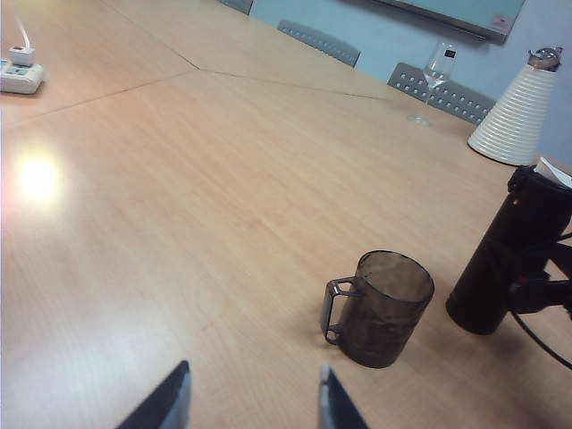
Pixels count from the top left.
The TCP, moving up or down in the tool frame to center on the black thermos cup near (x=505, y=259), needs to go 6.1 cm down.
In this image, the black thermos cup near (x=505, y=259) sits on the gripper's right.
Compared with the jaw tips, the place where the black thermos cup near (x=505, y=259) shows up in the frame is higher.
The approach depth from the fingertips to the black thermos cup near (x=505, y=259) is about 21.7 cm.
